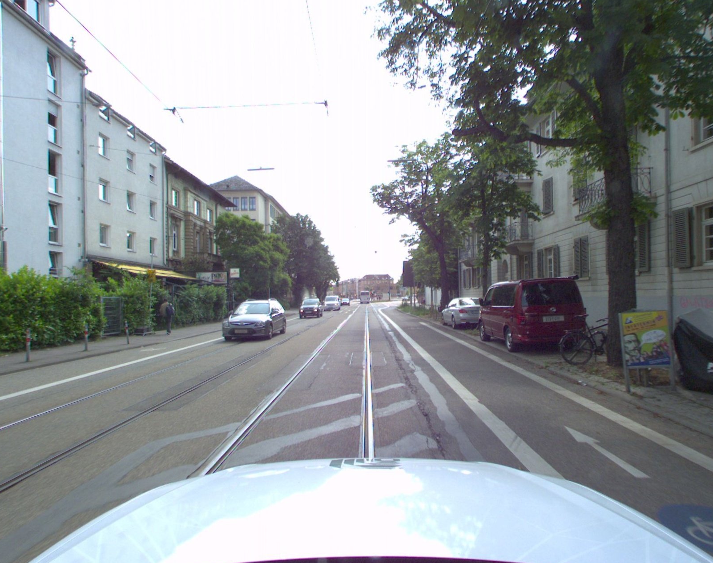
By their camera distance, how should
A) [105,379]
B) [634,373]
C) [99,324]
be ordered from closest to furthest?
[634,373]
[105,379]
[99,324]

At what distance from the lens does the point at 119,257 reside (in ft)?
97.1

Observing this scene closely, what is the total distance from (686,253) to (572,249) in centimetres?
705

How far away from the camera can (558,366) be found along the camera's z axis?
9.09m

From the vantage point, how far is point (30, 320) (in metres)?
14.0

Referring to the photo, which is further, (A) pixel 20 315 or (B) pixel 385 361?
(A) pixel 20 315

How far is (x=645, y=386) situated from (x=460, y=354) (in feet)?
16.4

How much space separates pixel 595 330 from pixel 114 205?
2991cm

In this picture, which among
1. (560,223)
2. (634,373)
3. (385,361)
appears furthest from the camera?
(560,223)

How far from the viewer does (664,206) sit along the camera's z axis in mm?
13276

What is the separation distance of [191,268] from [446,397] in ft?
109

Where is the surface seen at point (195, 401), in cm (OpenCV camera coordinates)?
(-237, 175, 629)

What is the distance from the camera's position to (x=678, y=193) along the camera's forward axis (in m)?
12.7

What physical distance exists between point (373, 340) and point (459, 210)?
20.6 feet

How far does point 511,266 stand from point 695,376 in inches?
842

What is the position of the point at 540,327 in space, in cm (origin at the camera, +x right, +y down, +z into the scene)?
(473, 118, 1104)

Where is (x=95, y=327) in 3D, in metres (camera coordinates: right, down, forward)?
(-10.56, 1.87, 17.48)

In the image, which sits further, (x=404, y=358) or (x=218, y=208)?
(x=218, y=208)

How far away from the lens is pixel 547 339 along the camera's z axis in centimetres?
1098

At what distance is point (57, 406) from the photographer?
6.14 metres

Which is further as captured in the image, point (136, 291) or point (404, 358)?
point (136, 291)

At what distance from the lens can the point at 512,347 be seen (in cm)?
1166

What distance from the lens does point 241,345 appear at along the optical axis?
566 inches
